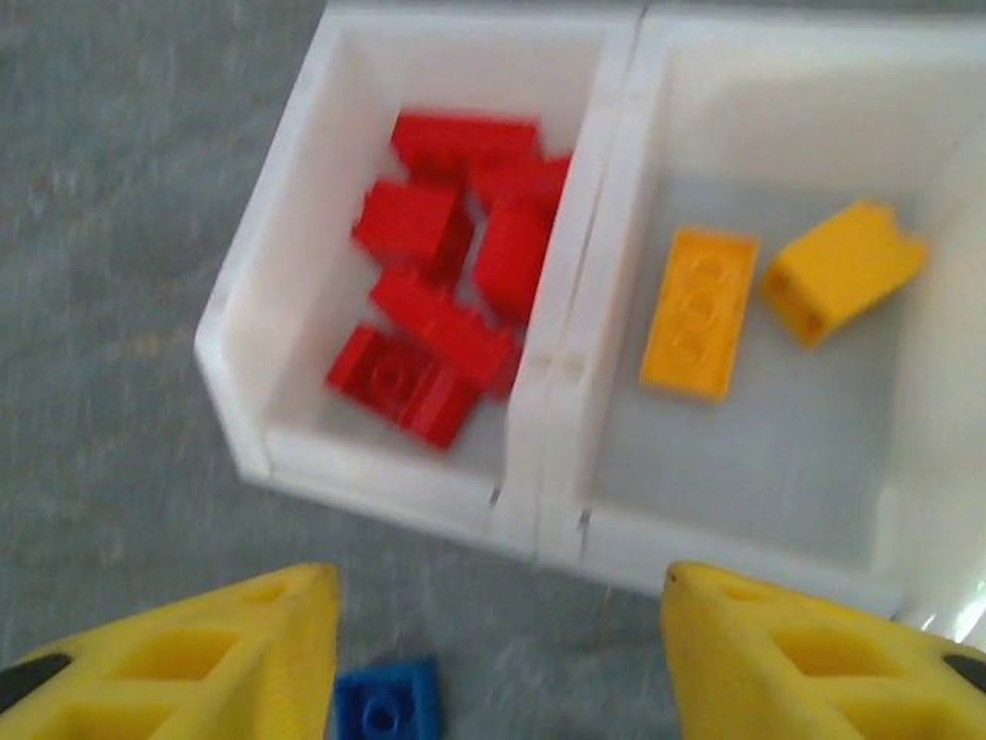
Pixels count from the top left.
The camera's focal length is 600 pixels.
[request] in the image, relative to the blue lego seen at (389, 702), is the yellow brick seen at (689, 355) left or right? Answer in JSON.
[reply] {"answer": "right"}
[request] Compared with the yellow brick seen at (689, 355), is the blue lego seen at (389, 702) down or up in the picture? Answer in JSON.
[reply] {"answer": "down"}
